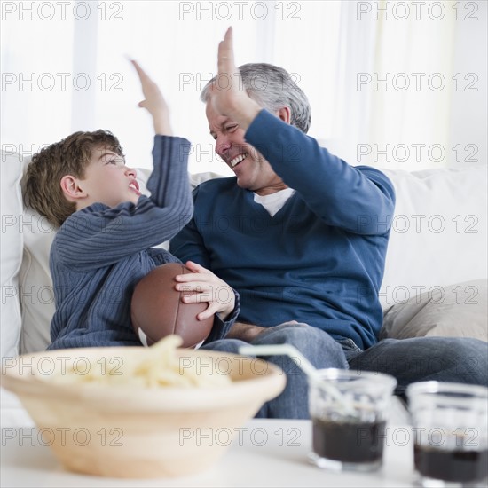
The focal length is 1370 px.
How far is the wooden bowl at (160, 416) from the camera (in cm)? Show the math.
Endpoints: (0, 382), (285, 382)
True size: about 27.2 cm
Apparent size = 285 - 0 = 285 px
Depth = focal length * true size / apparent size = 1370 * 27.2 / 285 = 130.8 cm
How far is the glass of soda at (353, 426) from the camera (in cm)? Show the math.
Endpoints: (352, 370), (353, 471)
True size: about 9.9 cm
Apparent size = sqrt((353 - 352)^2 + (471 - 370)^2) = 101 px
Depth = focal length * true size / apparent size = 1370 * 9.9 / 101 = 134.3 cm
